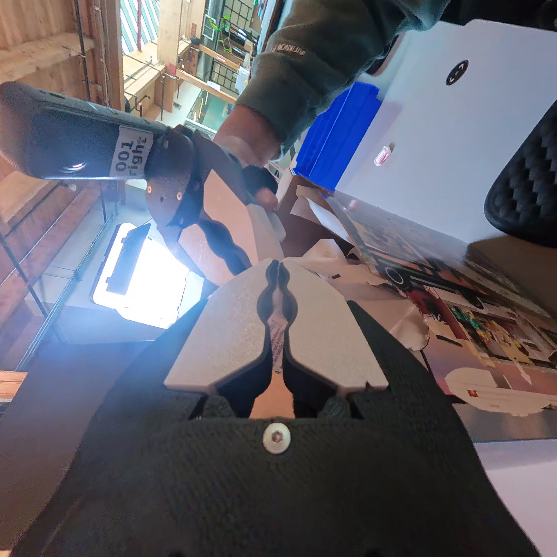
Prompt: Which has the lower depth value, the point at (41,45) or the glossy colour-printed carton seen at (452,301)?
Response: the glossy colour-printed carton seen at (452,301)

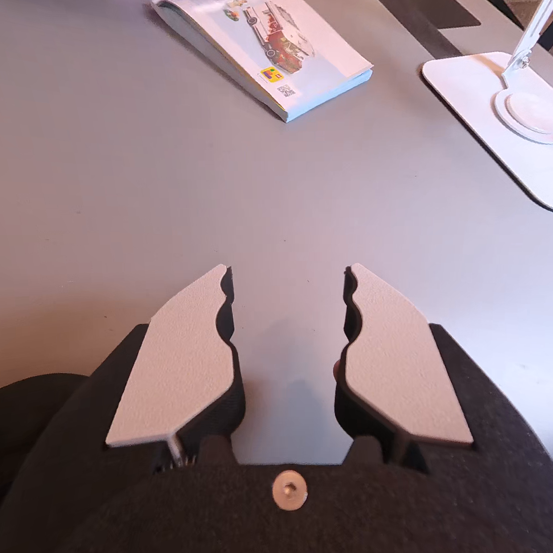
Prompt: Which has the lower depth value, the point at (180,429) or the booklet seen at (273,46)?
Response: the point at (180,429)

